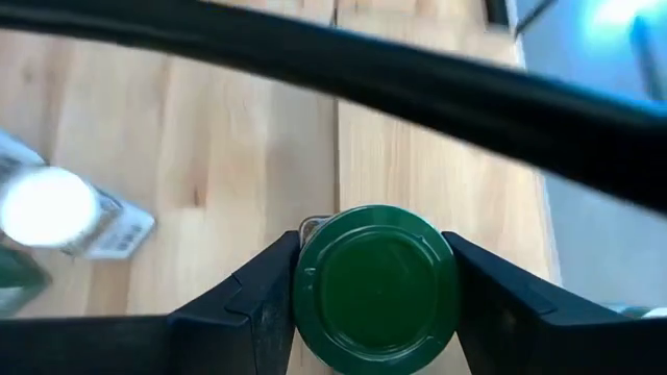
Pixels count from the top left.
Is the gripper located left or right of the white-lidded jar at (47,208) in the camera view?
right
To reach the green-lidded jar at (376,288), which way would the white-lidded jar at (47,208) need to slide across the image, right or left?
right
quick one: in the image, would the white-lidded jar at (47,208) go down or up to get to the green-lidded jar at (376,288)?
down
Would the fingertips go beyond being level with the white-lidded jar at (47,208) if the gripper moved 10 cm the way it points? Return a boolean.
true
